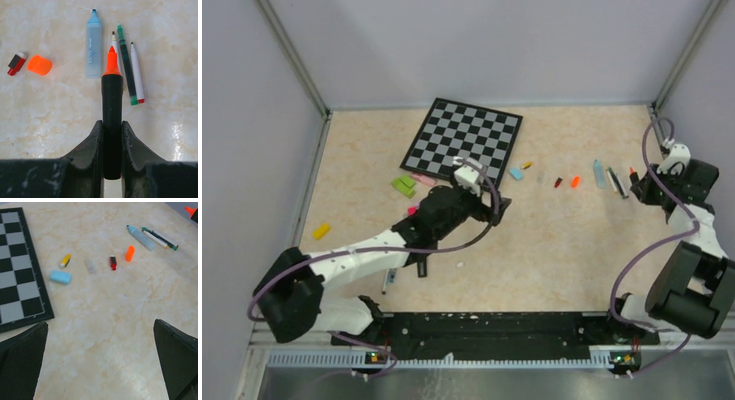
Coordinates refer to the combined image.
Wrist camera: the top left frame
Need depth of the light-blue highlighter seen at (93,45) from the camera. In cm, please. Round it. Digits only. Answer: 25
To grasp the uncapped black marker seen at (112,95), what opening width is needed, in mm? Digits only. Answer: 13
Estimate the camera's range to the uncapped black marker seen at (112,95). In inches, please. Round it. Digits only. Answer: 5
